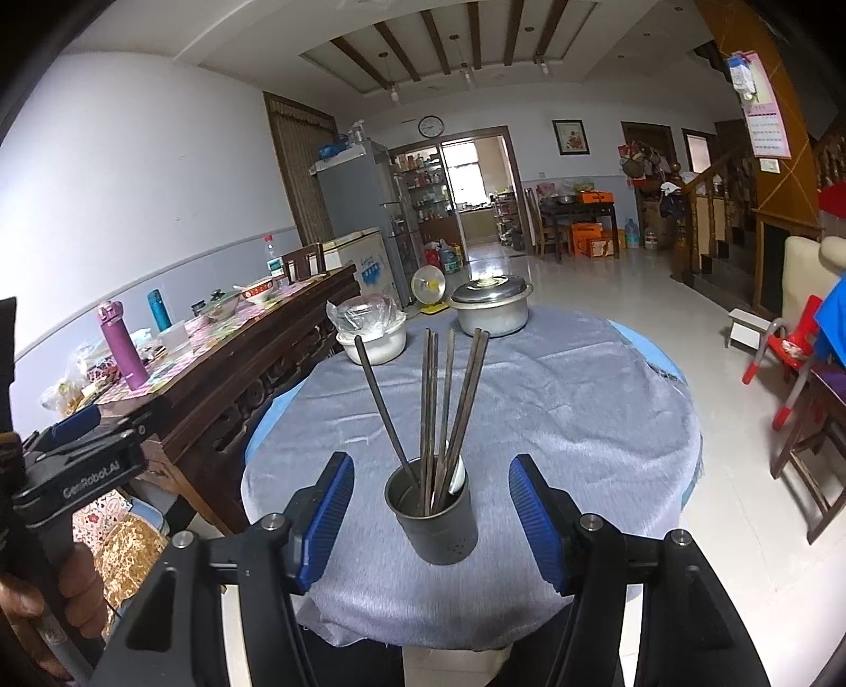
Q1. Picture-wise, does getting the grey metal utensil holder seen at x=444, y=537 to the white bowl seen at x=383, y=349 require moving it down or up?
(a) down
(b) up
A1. (b)

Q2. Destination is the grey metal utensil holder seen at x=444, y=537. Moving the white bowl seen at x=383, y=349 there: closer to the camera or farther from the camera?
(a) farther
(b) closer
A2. (b)

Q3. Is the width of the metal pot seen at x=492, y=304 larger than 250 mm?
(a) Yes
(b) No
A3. (b)

